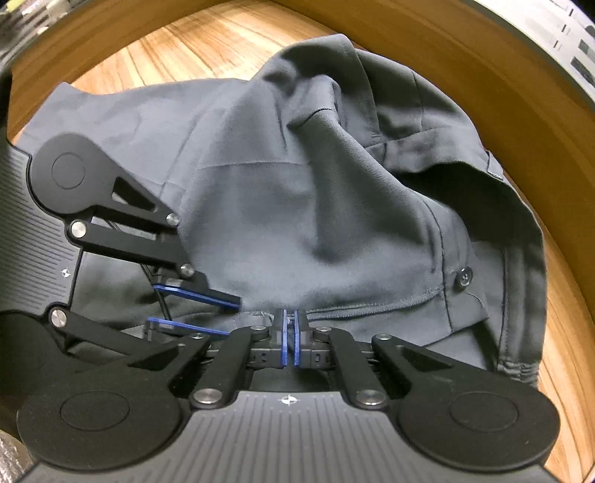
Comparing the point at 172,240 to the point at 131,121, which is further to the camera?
the point at 131,121

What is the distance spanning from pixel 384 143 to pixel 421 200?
0.076 metres

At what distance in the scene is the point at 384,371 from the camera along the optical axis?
0.076 m

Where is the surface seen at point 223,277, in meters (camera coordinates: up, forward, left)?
(-0.015, 0.187, 0.054)

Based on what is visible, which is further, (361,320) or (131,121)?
(131,121)

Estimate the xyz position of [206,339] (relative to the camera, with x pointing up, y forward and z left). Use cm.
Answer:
(-2.8, 8.5, 3.1)

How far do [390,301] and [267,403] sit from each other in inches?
5.65

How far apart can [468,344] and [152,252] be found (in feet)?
0.776

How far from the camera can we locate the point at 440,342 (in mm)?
189

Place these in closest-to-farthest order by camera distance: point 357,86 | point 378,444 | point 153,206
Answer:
point 378,444
point 153,206
point 357,86

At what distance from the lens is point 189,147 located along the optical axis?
242 mm

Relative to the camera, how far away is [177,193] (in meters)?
0.227

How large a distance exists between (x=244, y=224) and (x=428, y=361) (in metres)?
0.155

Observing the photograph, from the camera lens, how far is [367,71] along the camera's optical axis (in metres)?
0.196

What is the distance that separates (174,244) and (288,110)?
5.18 inches

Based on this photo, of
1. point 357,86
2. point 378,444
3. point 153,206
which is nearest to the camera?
point 378,444

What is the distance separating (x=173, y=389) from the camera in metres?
0.060

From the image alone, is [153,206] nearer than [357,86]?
Yes

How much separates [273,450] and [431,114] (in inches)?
9.60

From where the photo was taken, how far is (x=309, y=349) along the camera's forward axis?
9.4 centimetres

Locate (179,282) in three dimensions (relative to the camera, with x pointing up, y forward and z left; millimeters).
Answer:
(-15, 147, 70)

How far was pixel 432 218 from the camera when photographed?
17.3 cm

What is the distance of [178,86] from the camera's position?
280 mm
